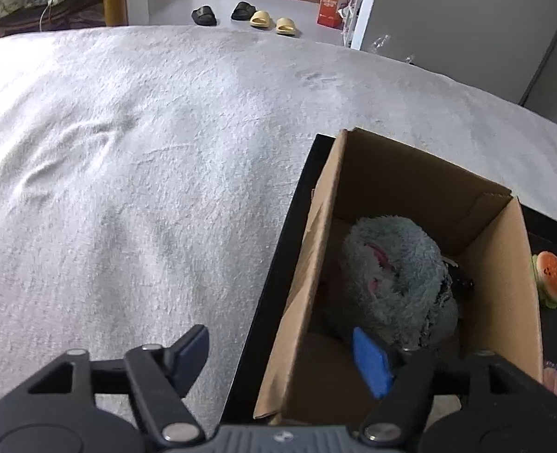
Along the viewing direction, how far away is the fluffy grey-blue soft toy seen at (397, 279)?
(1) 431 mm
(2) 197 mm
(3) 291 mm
2
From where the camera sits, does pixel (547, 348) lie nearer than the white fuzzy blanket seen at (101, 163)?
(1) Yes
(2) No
1
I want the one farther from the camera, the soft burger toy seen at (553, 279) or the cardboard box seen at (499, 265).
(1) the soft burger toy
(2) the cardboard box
1
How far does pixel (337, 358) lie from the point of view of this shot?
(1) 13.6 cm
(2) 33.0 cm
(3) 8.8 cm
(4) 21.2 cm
4
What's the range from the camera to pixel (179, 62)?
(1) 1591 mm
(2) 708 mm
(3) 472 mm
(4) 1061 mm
3
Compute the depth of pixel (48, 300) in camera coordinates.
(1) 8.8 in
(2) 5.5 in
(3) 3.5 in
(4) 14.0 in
1
